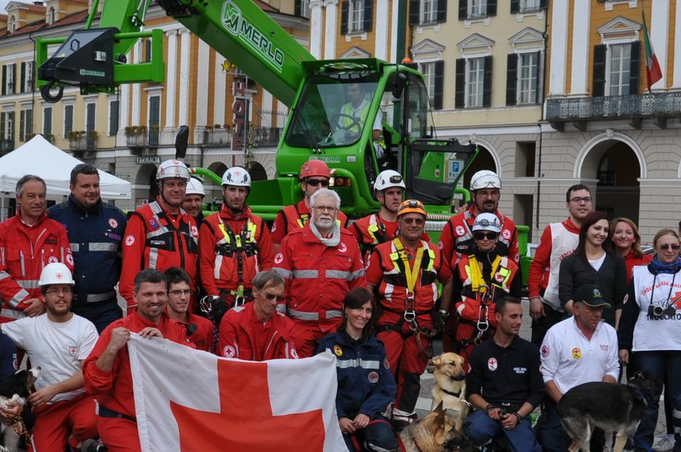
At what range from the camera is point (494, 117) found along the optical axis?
46.8m

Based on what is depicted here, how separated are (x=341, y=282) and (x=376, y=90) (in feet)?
18.6

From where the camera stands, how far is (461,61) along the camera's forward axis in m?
47.9

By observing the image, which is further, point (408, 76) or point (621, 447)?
point (408, 76)

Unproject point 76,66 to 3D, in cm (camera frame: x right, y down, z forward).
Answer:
(-261, -158, 999)

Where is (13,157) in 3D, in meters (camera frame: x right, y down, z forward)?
(-6.70, -1.40, 20.46)

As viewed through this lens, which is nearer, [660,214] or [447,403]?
[447,403]

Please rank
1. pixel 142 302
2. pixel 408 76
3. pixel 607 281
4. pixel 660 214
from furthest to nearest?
pixel 660 214
pixel 408 76
pixel 607 281
pixel 142 302

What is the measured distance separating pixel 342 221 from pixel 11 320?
2.87 m

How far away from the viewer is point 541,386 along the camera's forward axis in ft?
26.4

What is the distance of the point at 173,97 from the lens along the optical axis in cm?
6247

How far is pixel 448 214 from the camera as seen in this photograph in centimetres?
1364

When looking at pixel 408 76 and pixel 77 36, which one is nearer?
pixel 77 36

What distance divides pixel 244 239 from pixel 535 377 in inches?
108

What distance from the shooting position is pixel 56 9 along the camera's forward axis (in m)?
72.5

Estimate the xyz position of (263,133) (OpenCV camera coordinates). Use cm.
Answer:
(-426, -504, 5556)

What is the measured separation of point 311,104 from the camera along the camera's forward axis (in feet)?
46.0

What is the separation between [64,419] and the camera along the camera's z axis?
7.38 m

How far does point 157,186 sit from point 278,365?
2442 millimetres

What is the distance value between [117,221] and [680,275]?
471 cm

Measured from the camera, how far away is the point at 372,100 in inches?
528

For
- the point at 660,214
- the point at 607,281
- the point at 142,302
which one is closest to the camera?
the point at 142,302

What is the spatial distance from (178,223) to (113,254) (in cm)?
61
